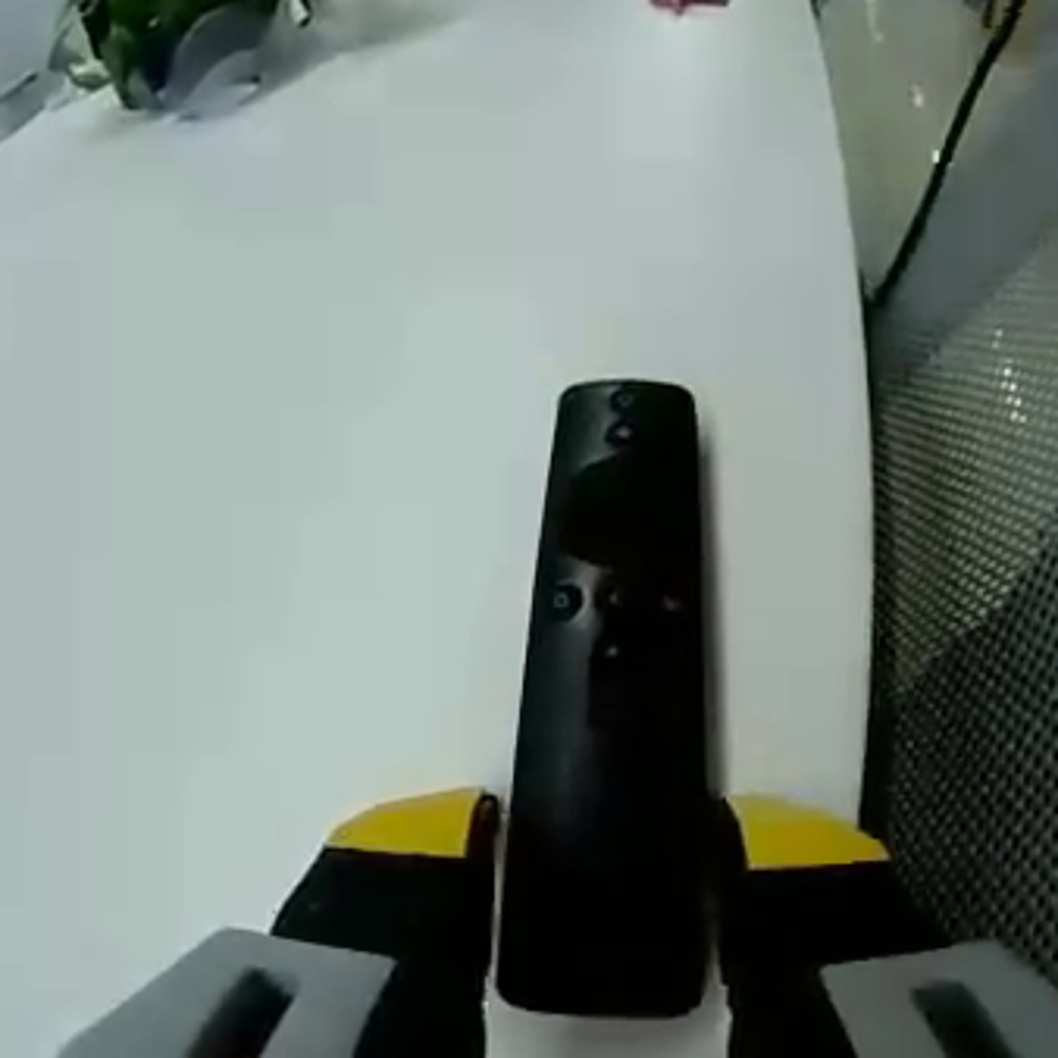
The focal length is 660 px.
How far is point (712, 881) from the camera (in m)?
0.097
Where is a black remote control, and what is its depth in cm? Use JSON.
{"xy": [608, 812], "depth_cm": 10.2}
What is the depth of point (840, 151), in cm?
31.7
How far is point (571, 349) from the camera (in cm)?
21.3
